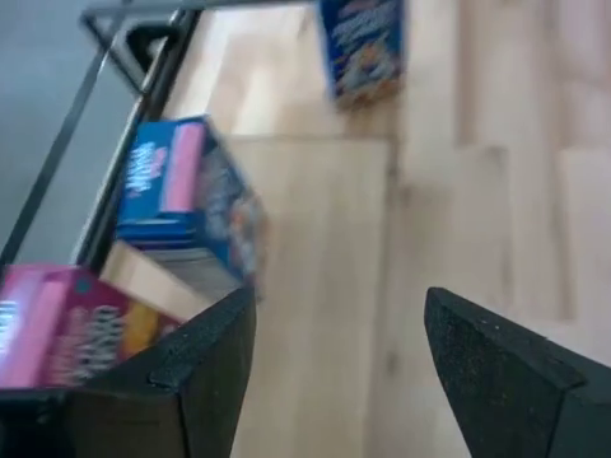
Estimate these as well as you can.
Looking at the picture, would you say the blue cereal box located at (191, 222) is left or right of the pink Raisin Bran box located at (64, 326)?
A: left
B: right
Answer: B
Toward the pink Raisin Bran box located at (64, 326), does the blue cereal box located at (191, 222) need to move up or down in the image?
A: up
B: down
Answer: B
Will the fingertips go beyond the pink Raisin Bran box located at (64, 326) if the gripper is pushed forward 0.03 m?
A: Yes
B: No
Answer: B
